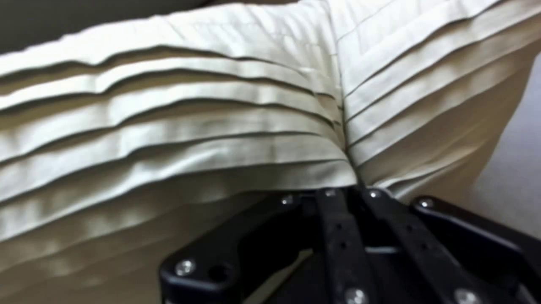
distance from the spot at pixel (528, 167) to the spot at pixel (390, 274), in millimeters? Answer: 383 millimeters
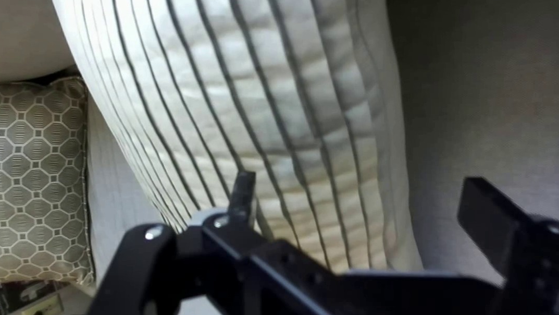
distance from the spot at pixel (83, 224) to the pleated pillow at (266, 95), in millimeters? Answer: 925 millimeters
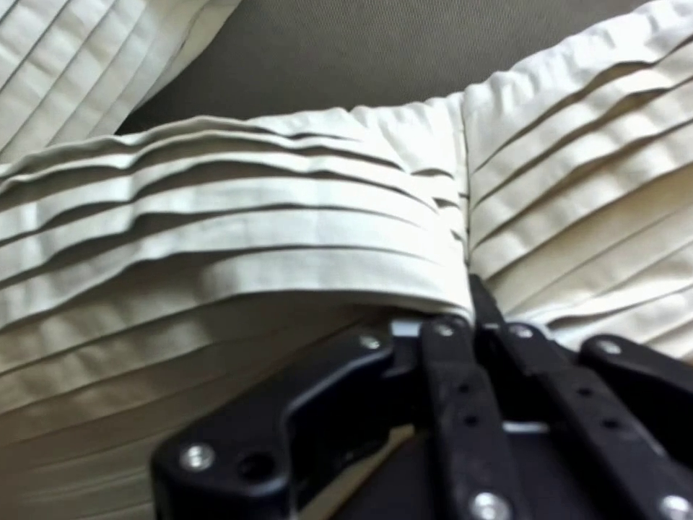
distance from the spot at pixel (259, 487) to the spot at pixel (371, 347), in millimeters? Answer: 44 millimeters
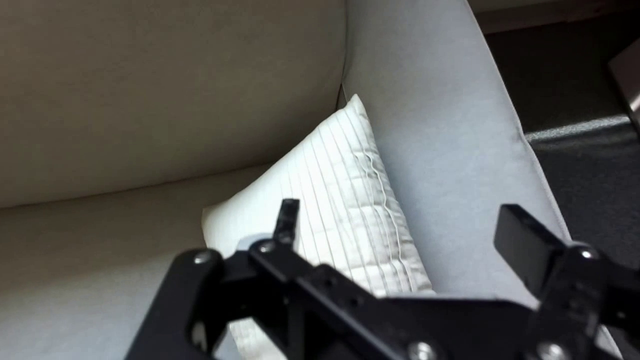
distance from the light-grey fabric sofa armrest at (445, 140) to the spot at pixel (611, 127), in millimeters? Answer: 960 millimeters
